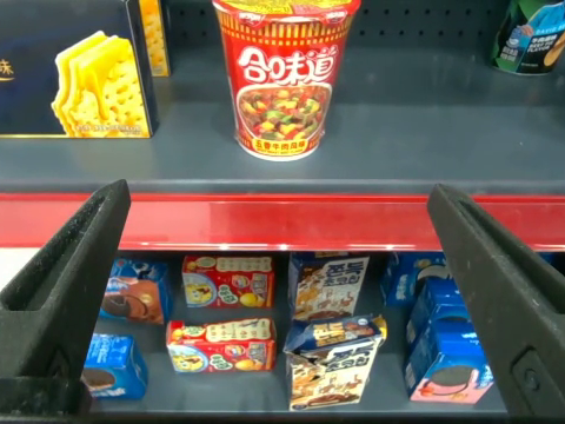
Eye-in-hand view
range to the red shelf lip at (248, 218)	27 cm
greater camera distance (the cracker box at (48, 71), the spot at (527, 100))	the spot at (527, 100)
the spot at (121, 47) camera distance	26 cm
